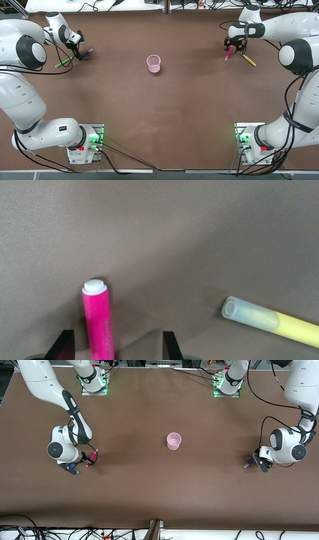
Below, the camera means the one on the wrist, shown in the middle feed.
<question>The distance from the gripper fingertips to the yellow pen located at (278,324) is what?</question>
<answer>Close to 11.3 centimeters.</answer>
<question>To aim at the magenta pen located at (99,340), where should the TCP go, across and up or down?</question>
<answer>Roughly 1.2 centimeters left and 0.9 centimeters up.</answer>
